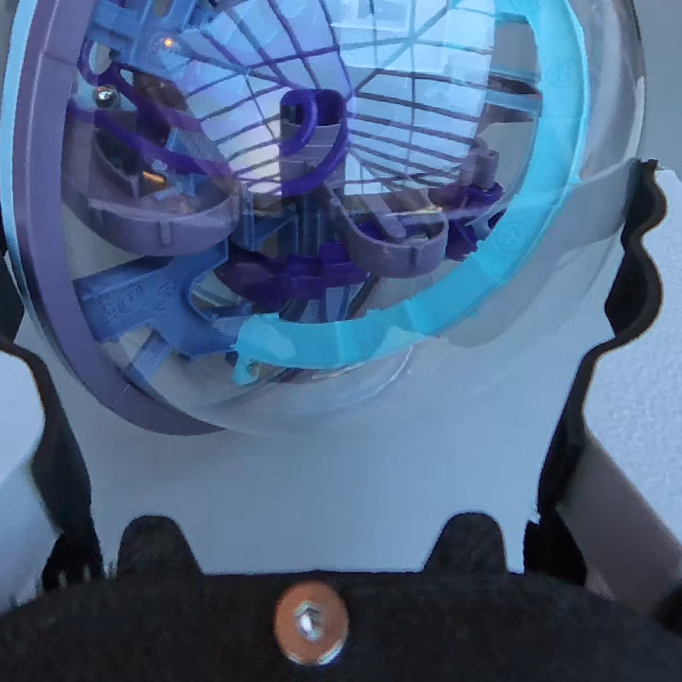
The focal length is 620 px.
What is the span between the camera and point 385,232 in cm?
11.3

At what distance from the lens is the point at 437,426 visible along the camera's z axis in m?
0.24

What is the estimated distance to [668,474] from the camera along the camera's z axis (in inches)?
2.81

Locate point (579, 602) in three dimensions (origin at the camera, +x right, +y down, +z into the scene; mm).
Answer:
(20, 20, 59)

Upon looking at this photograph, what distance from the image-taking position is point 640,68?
0.395 ft

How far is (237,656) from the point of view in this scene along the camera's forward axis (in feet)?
0.18

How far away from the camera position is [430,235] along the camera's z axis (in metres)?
0.11

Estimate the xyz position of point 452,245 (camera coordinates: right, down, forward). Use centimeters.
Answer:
(2.1, -1.9, 11.7)

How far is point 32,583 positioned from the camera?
0.08 meters

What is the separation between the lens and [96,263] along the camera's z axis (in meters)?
0.11

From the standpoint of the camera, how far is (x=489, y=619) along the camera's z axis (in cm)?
5.8
